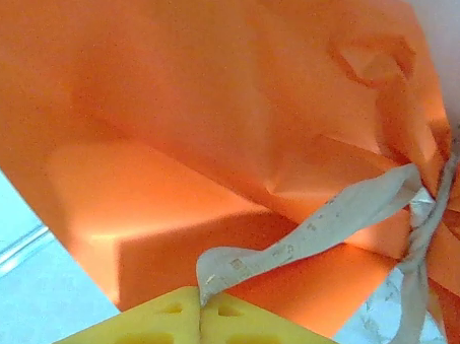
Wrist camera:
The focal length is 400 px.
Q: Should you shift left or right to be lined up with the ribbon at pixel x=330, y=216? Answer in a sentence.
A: The ribbon at pixel x=330, y=216 is positioned to the gripper's right.
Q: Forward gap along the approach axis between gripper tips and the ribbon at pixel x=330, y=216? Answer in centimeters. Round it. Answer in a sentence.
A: To be level with the ribbon at pixel x=330, y=216, the gripper must still advance 3cm.
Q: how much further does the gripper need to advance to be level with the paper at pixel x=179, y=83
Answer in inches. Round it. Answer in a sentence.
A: The forward distance from the fingertips along the gripper's pointing direction to the paper at pixel x=179, y=83 is 2in.
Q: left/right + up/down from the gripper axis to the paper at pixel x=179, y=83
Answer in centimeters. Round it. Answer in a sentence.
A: Aligning the claw with the paper at pixel x=179, y=83 in the gripper's frame takes 1cm left and 4cm up.
